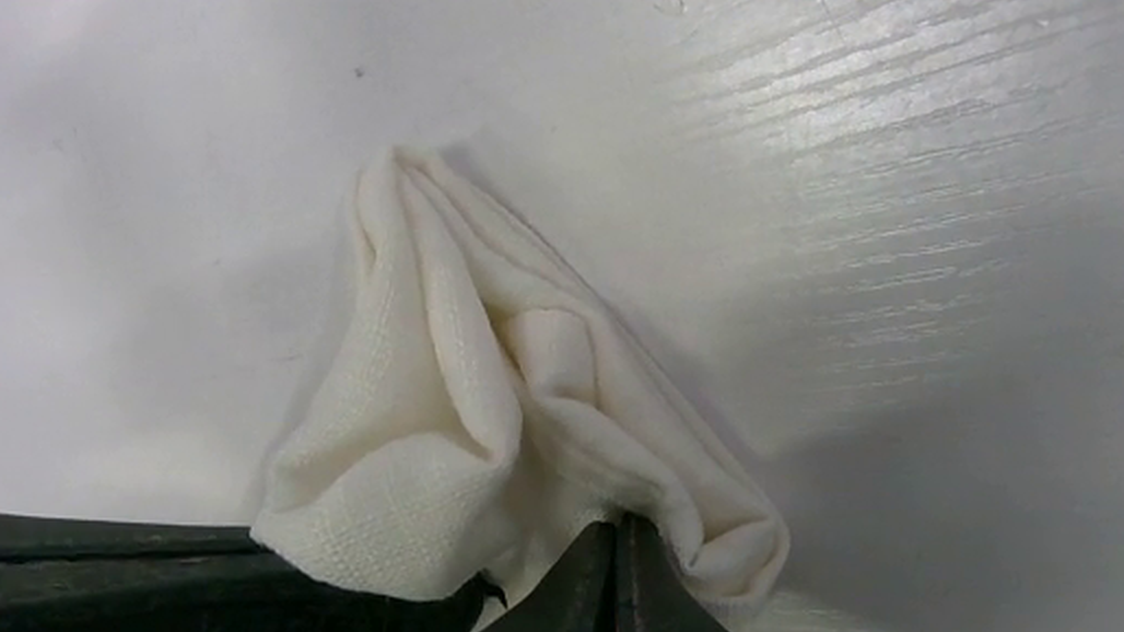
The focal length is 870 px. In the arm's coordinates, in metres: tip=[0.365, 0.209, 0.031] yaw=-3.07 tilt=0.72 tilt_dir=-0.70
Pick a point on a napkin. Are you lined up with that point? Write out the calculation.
Napkin: pixel (460, 445)
Spot straight below the gripper: (634, 528)
Gap right in the image ≈ -0.011 m
Gap up in the image ≈ 0.024 m
Image right, in the arm's axes = (cos(yaw), sin(yaw)) = (cos(-3.07), sin(-3.07)) = (-0.997, -0.072)
Image up, in the arm's axes = (-sin(yaw), cos(yaw)) = (0.072, -0.997)
Move = gap right × image right + gap up × image up = -0.011 × (-0.997, -0.072) + 0.024 × (0.072, -0.997) = (0.013, -0.023) m
Target = tip + move = (0.365, 0.209) + (0.013, -0.023) = (0.378, 0.186) m
Length of the move = √(0.013² + (-0.023)²) = 0.026 m
Lined up (within 0.02 m)? 0.026 ≥ 0.02, so no
